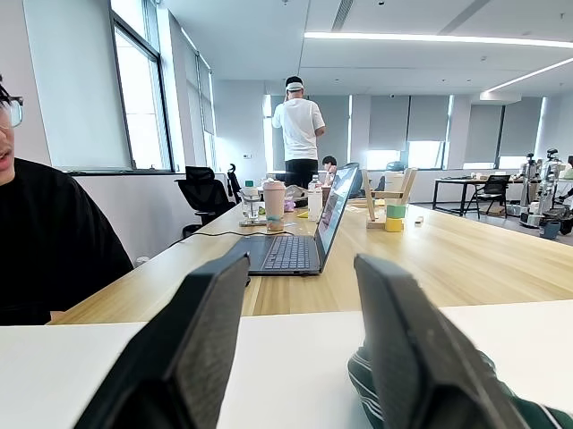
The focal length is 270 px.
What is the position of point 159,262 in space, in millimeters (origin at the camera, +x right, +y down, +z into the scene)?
(-322, 70, 660)

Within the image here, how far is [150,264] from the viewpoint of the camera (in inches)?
25.62

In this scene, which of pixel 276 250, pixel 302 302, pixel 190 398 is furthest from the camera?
pixel 276 250

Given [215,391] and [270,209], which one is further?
[270,209]

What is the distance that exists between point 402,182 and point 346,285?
54.5 cm

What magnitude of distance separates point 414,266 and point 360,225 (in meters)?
0.387

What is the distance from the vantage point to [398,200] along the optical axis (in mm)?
862

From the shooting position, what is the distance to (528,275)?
1.620 ft

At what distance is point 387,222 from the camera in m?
0.856

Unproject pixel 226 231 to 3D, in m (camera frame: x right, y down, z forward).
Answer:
(-0.201, -0.005, 0.834)

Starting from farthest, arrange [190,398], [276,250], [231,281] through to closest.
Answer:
[276,250] > [231,281] > [190,398]

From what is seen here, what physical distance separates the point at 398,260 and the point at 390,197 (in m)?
0.353

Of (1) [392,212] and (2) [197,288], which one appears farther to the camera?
(1) [392,212]

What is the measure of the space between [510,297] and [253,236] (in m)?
0.578

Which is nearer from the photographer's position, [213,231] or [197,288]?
[197,288]

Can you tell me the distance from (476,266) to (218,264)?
0.605m

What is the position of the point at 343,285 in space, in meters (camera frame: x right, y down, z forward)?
(0.087, 0.089, 0.461)

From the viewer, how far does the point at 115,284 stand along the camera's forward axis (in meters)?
0.528

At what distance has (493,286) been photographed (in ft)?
1.485

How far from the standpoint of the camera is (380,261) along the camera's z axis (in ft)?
0.278

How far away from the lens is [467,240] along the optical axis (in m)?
0.745

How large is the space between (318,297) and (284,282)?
0.078 metres

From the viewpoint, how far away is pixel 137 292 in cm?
45.3
